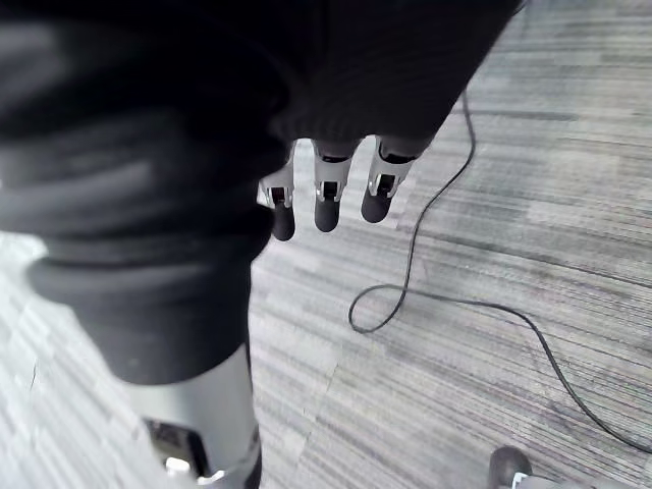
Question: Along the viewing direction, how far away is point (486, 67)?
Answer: approx. 62.7 cm

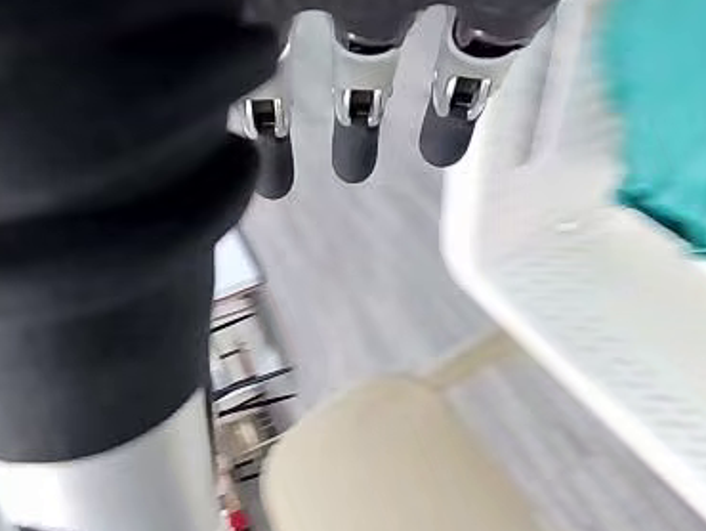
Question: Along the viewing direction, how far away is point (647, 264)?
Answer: approx. 37.3 cm

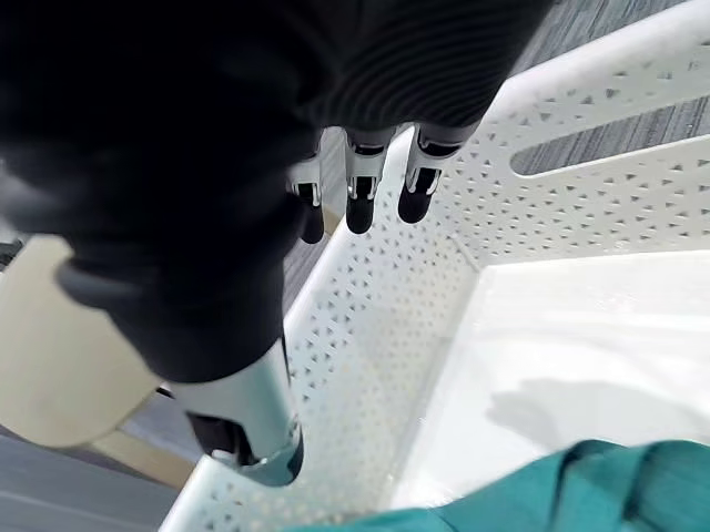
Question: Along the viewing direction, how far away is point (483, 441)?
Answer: approx. 23.9 cm

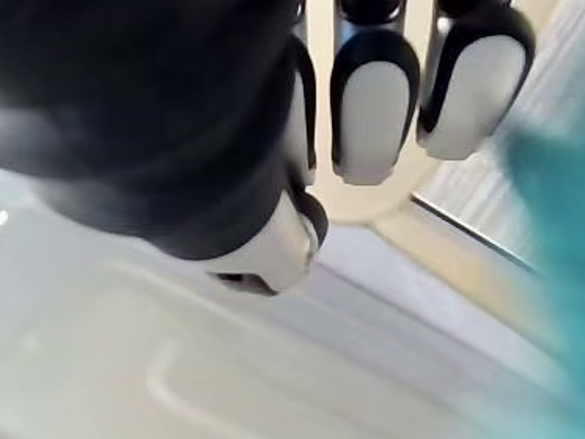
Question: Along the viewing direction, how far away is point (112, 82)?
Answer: approx. 5.1 cm

